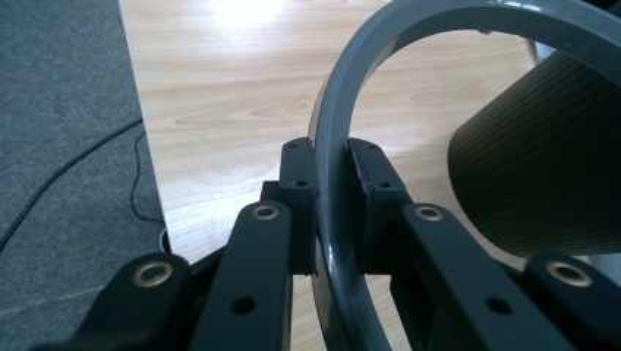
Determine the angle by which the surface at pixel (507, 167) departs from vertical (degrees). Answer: approx. 1°
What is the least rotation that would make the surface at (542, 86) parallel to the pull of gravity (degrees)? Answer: approx. 1°
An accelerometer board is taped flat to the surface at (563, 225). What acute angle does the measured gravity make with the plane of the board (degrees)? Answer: approx. 6°
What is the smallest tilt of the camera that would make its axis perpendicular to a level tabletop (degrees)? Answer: approx. 29°
